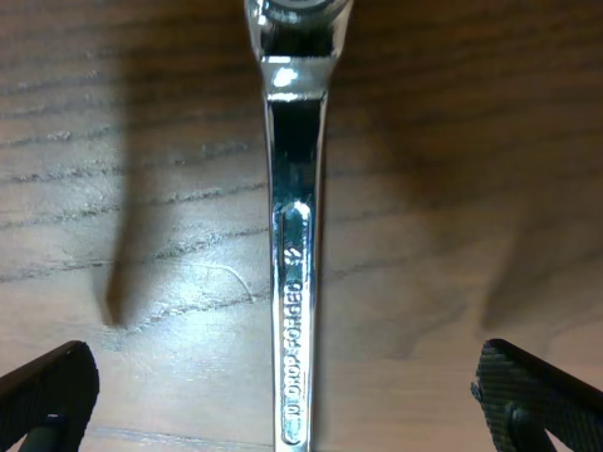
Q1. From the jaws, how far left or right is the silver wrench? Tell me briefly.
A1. That's 0.3 centimetres right.

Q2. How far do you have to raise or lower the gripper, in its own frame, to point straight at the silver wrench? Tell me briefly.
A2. I'd say 7.3 centimetres up.

